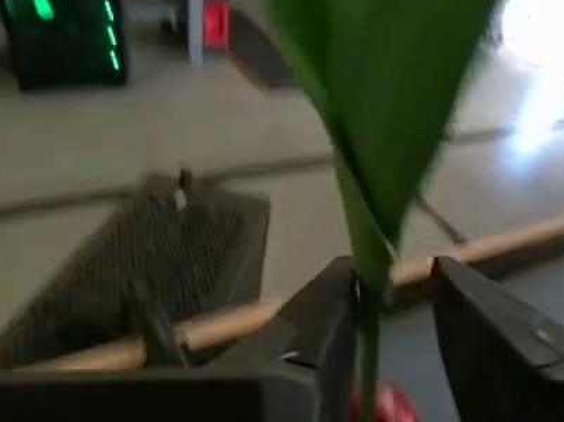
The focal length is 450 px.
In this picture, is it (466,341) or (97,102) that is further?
(97,102)

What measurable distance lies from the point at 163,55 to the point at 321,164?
137.2cm

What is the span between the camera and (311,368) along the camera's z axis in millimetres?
59

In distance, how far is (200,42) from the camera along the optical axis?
275.4cm

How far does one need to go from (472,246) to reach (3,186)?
1.803 meters

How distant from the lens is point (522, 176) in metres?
2.269

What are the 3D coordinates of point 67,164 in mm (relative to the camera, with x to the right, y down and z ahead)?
(-829, -187, 1925)

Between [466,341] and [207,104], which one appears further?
[207,104]

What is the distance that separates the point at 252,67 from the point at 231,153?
102.6 centimetres

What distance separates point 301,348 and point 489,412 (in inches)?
1.31

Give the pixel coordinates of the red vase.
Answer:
(382, 417)

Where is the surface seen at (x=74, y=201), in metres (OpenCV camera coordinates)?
(-0.732, -0.035, 1.758)

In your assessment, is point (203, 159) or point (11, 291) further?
point (203, 159)

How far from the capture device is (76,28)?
7.312 feet

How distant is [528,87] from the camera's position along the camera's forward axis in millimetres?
3334

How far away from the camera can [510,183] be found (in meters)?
2.190

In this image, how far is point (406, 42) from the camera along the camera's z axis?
6.3cm

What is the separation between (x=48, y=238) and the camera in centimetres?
161.1
